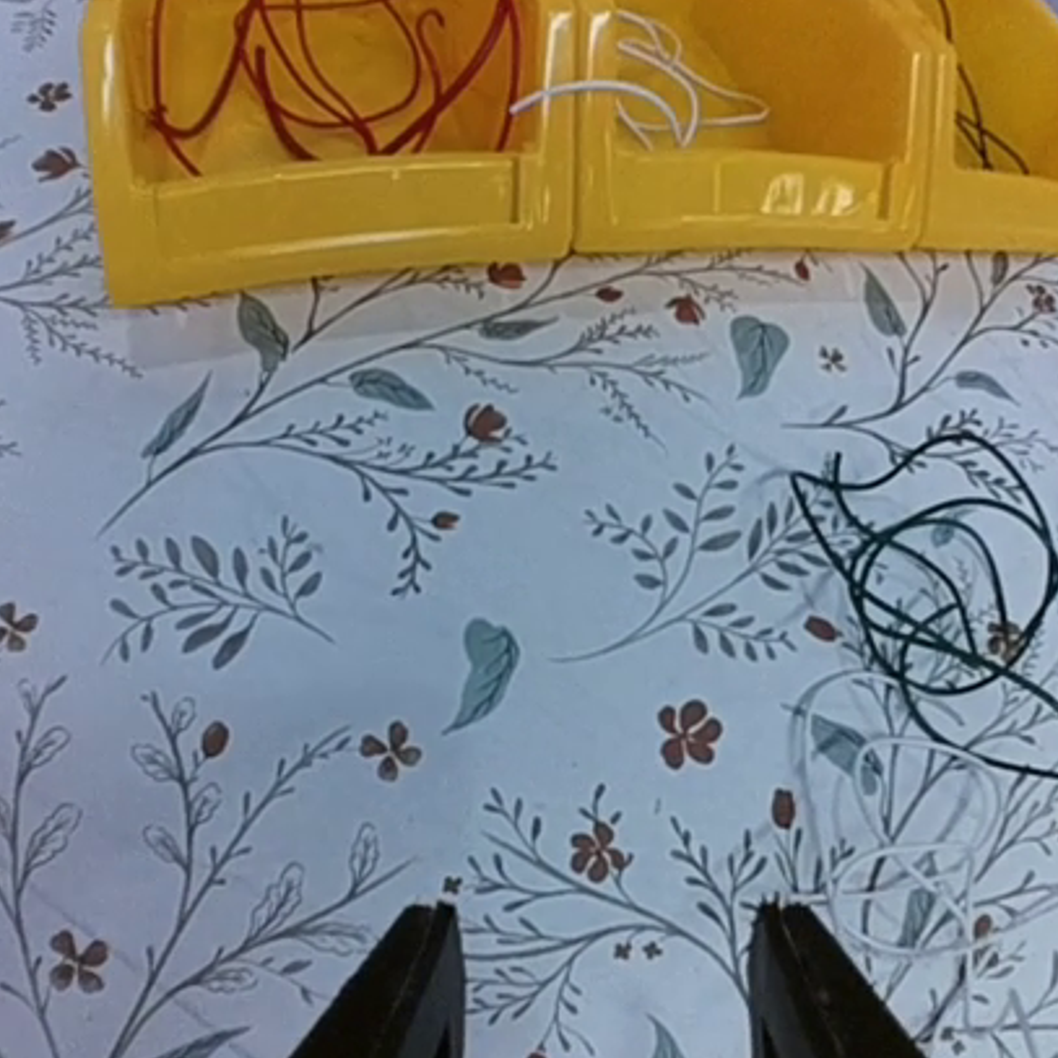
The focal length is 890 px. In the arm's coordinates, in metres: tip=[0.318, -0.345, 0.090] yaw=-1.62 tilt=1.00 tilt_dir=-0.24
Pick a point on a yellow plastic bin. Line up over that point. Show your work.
Yellow plastic bin: pixel (1025, 97)
Where the gripper would land: (493, 949)
Error right in the image ~ 0.199 m
Error up in the image ~ 0.311 m
Image right, in the arm's axes = (cos(yaw), sin(yaw)) = (cos(-1.62), sin(-1.62)) = (-0.049, -0.999)
Image up, in the arm's axes = (-sin(yaw), cos(yaw)) = (0.999, -0.049)
Move = error right * image right + error up * image up = 0.199 * (-0.049, -0.999) + 0.311 * (0.999, -0.049) = (0.301, -0.214) m
New position = tip + move = (0.318, -0.345) + (0.301, -0.214) = (0.619, -0.559) m
Distance to move = sqrt(0.301**2 + (-0.214)**2) = 0.369 m
Lined up before the move (within 0.02 m)? 0.369 >= 0.02, so no
